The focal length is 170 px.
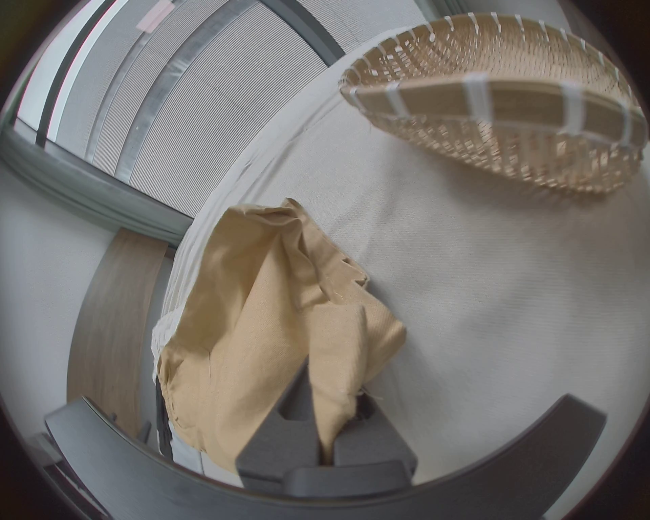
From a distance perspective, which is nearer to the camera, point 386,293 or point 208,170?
point 386,293

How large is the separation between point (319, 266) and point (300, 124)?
0.382 m

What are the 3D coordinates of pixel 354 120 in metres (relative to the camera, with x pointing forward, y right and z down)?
(0.206, 0.044, -0.199)

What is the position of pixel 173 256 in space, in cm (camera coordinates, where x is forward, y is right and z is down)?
(105.6, -112.2, -3.5)

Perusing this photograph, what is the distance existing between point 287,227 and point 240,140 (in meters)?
1.087

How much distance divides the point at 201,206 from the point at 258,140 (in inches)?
27.80

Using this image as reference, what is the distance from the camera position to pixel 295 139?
1.011ft

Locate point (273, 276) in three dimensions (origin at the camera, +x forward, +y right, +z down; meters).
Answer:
(0.131, -0.039, 0.012)

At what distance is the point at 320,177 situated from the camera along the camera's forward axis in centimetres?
20.2

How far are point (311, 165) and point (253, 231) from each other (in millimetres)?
146

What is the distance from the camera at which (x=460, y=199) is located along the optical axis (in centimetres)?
9.0

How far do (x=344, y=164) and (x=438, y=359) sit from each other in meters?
0.197

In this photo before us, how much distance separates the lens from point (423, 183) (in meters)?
0.112

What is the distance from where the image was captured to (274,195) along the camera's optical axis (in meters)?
0.264

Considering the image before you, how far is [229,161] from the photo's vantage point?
2.984 ft

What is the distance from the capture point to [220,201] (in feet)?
1.848

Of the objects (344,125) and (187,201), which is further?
(187,201)

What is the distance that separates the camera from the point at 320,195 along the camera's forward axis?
0.188 metres

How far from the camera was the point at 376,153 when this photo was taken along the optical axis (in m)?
0.155

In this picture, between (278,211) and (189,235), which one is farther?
(189,235)

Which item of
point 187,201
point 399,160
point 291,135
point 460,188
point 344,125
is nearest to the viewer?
point 460,188

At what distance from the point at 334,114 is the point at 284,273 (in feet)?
0.989

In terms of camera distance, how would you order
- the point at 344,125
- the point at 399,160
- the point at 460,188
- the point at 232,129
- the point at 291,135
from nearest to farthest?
the point at 460,188 → the point at 399,160 → the point at 344,125 → the point at 291,135 → the point at 232,129
